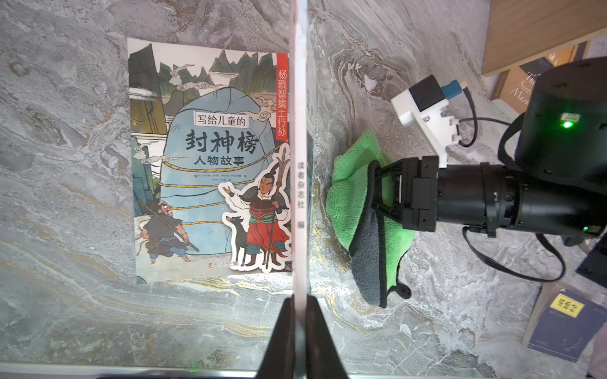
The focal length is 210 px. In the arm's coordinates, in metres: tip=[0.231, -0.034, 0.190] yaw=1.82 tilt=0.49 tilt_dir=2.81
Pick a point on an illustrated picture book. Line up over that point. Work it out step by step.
Illustrated picture book: pixel (210, 158)
Going straight down, the gripper lands at: (260, 220)
Offset right in the image ≈ -0.058 m
Offset up in the image ≈ 0.073 m
Image right, in the arm's axes = (cos(yaw), sin(yaw)) = (cos(1.82), sin(1.82)) = (-0.247, 0.969)
Image up, in the arm's axes = (-sin(yaw), cos(yaw)) = (-0.969, -0.247)
Move = offset right · image right + offset up · image up = -0.058 · (-0.247, 0.969) + 0.073 · (-0.969, -0.247) = (-0.056, -0.074) m
Target = tip + move = (0.231, -0.034) + (-0.056, -0.074) = (0.175, -0.108) m
Distance to move = √((-0.056)² + (-0.074)²) = 0.093 m
Lined up to begin with (within 0.02 m)? 0.093 ≥ 0.02, so no
